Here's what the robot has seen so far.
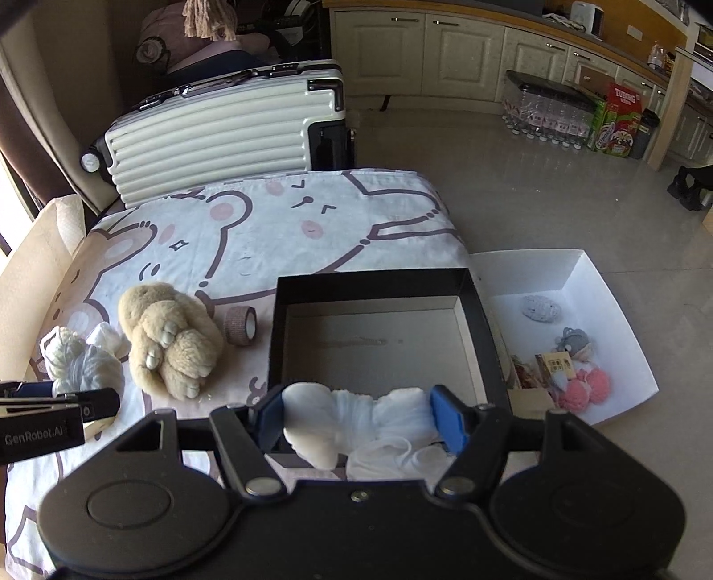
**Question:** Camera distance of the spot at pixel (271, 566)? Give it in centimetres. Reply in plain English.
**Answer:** The estimated depth of the spot at pixel (271, 566) from the camera is 3.9 cm.

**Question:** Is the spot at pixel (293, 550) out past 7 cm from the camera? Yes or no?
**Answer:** No.

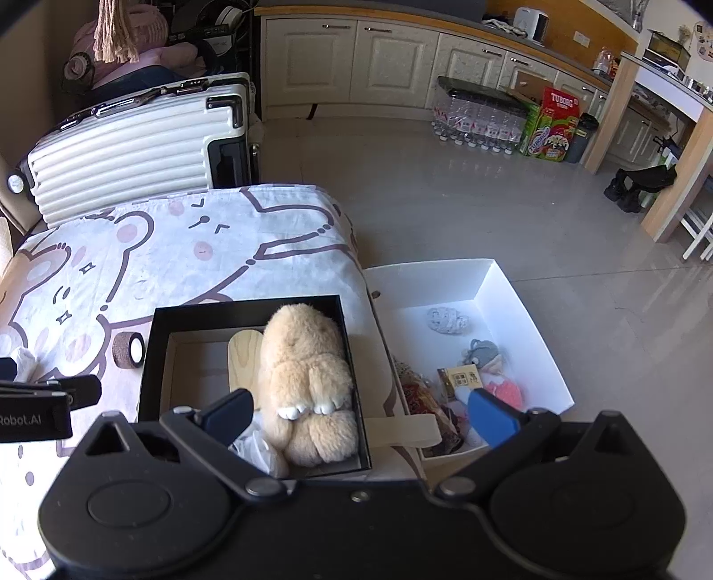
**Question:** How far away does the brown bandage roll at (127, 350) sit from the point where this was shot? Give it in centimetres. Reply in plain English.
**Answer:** From where the picture was taken, the brown bandage roll at (127, 350) is about 27.6 cm away.

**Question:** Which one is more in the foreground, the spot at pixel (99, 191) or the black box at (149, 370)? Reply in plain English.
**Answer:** In the depth comparison of the spot at pixel (99, 191) and the black box at (149, 370), the closer one is the black box at (149, 370).

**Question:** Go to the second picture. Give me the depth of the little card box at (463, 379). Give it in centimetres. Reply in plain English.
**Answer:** In camera coordinates, the little card box at (463, 379) has a depth of 51.5 cm.

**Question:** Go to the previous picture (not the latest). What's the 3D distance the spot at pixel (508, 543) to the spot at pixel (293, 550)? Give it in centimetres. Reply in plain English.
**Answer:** The direct distance between the spot at pixel (508, 543) and the spot at pixel (293, 550) works out to 3.6 cm.

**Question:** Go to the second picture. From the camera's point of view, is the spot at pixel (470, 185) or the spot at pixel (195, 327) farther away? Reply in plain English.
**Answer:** Comparing the spot at pixel (470, 185) and the spot at pixel (195, 327), the more distant object is the spot at pixel (470, 185).

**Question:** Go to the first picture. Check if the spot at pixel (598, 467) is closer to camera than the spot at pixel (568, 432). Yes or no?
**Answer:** Yes.

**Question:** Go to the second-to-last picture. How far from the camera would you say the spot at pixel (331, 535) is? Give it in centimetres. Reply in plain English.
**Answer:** From where the picture was taken, the spot at pixel (331, 535) is about 4.7 cm away.

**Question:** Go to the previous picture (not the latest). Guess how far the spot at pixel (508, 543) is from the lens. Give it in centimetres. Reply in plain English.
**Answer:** The distance from the camera to the spot at pixel (508, 543) comes out to 4.1 cm.

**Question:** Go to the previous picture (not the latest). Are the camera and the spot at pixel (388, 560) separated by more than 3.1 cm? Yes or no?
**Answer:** Yes.

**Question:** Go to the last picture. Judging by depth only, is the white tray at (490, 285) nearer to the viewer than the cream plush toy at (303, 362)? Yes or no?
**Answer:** No.

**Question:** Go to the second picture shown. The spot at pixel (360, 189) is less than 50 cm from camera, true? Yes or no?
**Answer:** No.

